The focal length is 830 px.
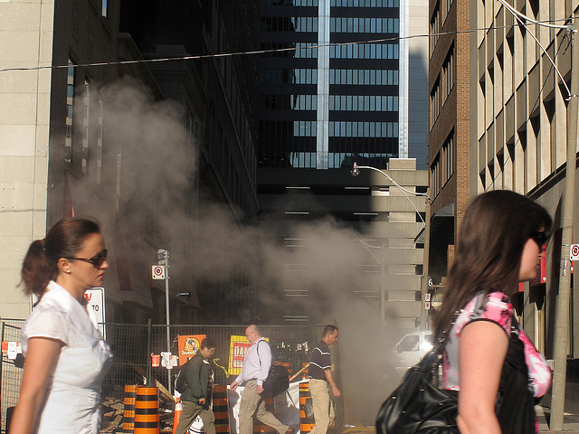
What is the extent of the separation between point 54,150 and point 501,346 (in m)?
12.3

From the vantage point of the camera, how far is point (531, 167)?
2059 cm

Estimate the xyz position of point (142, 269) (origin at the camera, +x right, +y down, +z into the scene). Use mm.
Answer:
(-3467, 1248, 19609)

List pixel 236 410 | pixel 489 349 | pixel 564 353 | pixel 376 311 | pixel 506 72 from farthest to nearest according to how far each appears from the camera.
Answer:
1. pixel 376 311
2. pixel 506 72
3. pixel 564 353
4. pixel 236 410
5. pixel 489 349

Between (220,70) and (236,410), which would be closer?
(236,410)

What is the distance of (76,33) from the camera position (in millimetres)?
15203

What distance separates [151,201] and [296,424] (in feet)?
41.4

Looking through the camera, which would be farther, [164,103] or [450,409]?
[164,103]

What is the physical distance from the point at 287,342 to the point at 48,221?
175 inches

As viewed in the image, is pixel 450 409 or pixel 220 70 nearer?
pixel 450 409

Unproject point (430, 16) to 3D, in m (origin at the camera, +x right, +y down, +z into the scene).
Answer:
(6.77, -9.65, 40.03)

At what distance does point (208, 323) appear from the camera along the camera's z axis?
3519 cm

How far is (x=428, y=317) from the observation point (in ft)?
95.9

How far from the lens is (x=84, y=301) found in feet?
10.2

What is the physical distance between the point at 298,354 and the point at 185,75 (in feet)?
51.6

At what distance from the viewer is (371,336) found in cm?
4591

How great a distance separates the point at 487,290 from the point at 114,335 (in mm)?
10948

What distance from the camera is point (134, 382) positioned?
40.0 ft

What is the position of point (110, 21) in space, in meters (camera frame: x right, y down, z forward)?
(-3.93, -4.31, 18.30)

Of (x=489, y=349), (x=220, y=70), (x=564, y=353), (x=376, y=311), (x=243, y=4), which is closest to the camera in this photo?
(x=489, y=349)

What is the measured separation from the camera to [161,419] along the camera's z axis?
38.8ft

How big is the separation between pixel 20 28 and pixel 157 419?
24.7ft

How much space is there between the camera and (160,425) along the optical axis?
11.5 metres
